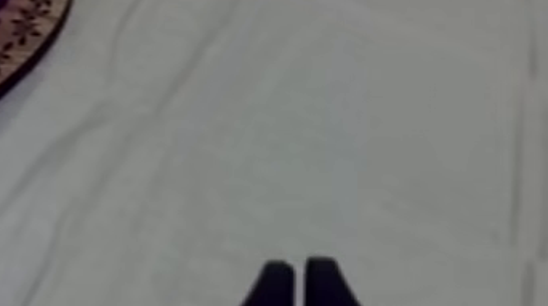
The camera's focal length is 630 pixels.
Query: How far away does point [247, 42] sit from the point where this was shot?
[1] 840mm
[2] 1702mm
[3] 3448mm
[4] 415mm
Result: 4
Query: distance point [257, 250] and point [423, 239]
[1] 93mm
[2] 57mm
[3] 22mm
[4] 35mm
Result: 1
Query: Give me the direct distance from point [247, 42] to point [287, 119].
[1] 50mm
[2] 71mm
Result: 2
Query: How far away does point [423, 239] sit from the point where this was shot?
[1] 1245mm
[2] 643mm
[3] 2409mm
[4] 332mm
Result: 4
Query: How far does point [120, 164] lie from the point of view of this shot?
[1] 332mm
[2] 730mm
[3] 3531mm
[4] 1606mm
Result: 1
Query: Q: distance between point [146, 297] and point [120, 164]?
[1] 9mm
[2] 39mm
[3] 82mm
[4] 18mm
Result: 3
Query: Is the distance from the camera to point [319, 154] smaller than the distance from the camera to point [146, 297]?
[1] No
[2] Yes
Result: 1
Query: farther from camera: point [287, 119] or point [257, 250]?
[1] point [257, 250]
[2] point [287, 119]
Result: 2
